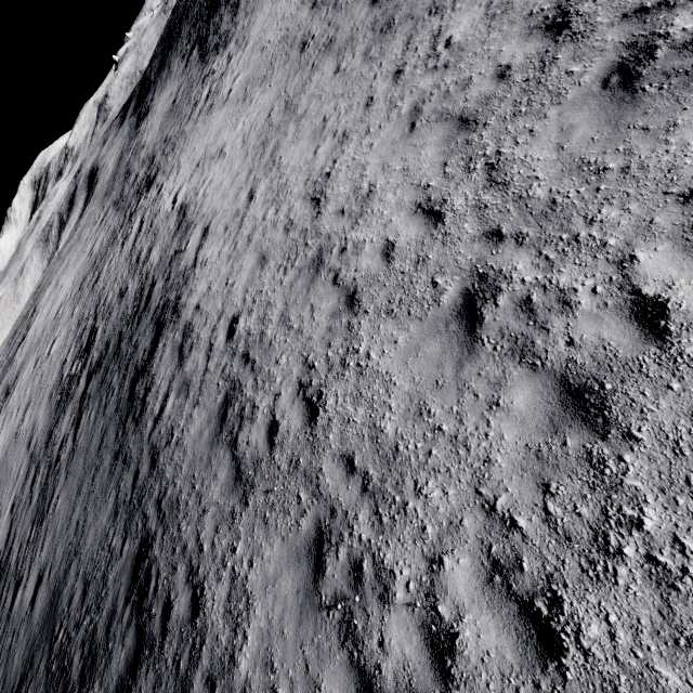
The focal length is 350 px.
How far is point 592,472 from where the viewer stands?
3434 mm

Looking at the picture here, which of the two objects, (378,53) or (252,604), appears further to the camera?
(378,53)

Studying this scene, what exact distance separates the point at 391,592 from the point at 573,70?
8.23 m

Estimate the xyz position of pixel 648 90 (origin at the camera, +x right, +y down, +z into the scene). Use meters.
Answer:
(4.11, -3.49, 4.72)

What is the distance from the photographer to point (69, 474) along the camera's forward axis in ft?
44.9

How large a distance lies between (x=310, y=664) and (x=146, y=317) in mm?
13528

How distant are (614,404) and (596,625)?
1.99 metres

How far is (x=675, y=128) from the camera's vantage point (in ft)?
14.1

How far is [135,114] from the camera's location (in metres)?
55.8

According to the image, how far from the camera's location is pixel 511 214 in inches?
207

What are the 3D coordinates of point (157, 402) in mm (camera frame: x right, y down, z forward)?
(-5734, 1692, 10516)

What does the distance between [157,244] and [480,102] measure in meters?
16.4

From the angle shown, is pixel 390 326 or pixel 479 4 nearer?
pixel 390 326

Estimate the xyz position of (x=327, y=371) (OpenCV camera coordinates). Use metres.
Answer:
(-0.35, 0.46, 6.33)

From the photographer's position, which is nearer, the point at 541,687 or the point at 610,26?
the point at 541,687

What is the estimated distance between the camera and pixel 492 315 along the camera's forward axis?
4.78m

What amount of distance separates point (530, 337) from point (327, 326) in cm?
368

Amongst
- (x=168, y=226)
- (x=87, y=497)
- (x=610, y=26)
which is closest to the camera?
(x=610, y=26)

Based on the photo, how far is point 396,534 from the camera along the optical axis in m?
4.38

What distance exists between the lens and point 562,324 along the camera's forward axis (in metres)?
4.17

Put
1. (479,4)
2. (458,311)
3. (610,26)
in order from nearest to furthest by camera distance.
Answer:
1. (458,311)
2. (610,26)
3. (479,4)

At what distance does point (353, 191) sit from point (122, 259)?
19.4 m

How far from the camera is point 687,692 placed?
8.46ft
